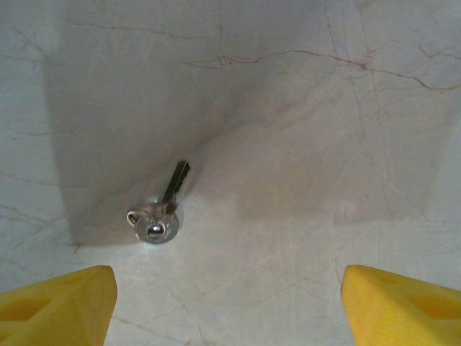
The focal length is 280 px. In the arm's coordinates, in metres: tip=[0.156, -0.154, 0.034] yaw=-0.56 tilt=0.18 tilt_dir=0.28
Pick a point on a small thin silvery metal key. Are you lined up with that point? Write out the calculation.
Small thin silvery metal key: at (154, 221)
Spot straight below the gripper: (222, 247)
Gap right in the image ≈ -0.025 m
Gap up in the image ≈ 0.013 m
Image right, in the arm's axes = (cos(yaw), sin(yaw)) = (cos(-0.56), sin(-0.56)) = (0.847, -0.531)
Image up, in the arm's axes = (-sin(yaw), cos(yaw)) = (0.531, 0.847)
Move = gap right * image right + gap up * image up = -0.025 * (0.847, -0.531) + 0.013 * (0.531, 0.847) = (-0.014, 0.024) m
Target = tip + move = (0.156, -0.154) + (-0.014, 0.024) = (0.142, -0.130) m
Distance to move = sqrt((-0.014)^2 + 0.024^2) = 0.028 m
Lined up (within 0.02 m)? 0.028 >= 0.02, so no
